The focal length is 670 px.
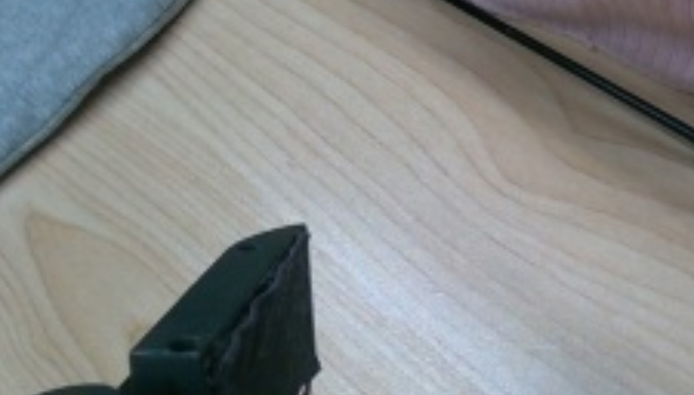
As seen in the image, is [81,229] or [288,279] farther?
[81,229]

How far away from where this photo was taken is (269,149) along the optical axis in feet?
0.67

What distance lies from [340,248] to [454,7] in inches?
3.73

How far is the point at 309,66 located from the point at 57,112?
7.8 centimetres

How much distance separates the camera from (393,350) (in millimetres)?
157

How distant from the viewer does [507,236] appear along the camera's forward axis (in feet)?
0.55

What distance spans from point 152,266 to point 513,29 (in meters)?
0.12

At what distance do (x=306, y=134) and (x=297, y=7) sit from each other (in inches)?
2.30

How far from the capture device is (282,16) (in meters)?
0.24

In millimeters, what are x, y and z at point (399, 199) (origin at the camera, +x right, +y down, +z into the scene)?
(15, 0, 181)

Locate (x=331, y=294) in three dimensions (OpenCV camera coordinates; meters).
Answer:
(-0.003, 0.024, 0.170)

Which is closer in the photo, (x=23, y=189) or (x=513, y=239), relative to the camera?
(x=513, y=239)

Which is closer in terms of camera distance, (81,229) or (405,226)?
(405,226)

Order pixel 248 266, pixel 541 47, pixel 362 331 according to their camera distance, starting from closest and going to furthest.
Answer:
pixel 248 266
pixel 362 331
pixel 541 47

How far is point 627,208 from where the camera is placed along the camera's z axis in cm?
16.1

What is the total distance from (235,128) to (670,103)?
0.419 ft

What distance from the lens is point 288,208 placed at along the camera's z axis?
189 mm

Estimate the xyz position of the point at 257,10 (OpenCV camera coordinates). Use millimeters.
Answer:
(-29, -64, 243)

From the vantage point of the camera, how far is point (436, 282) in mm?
164

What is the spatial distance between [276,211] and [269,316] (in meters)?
0.11

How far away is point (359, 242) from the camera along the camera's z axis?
177mm

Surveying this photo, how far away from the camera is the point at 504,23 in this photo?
0.21 meters

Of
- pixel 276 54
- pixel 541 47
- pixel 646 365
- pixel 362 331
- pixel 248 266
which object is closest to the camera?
pixel 248 266
